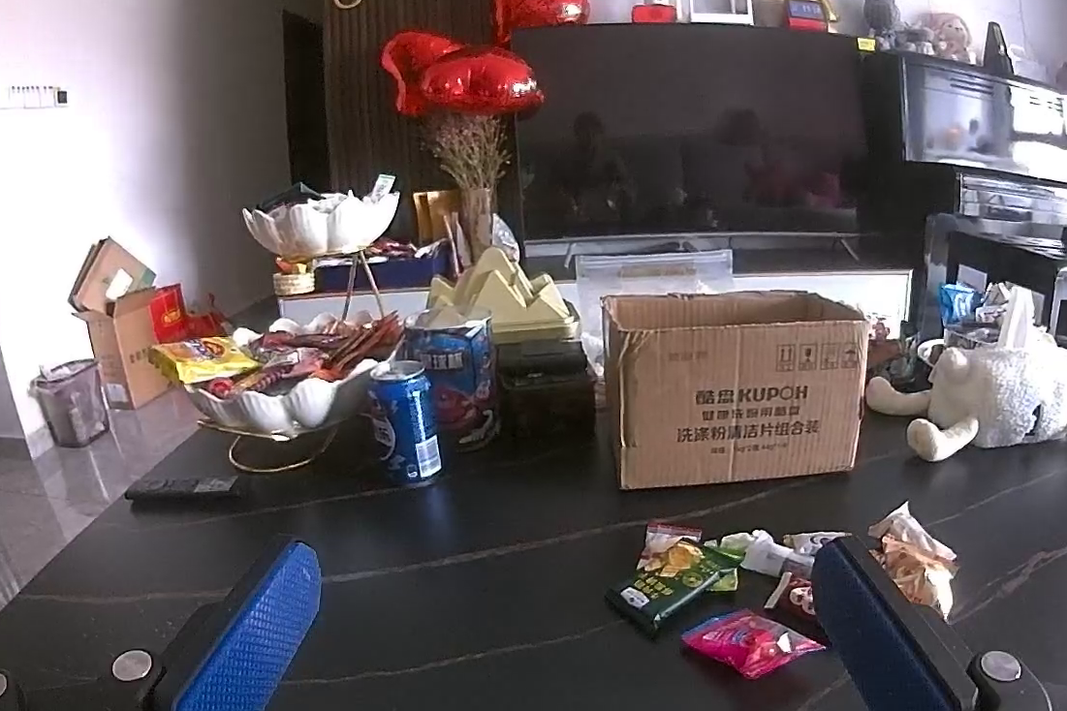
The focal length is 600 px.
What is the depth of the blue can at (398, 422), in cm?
58.1
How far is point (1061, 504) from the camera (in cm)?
42.0
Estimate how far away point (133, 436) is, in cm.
166.2
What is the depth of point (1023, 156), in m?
1.612
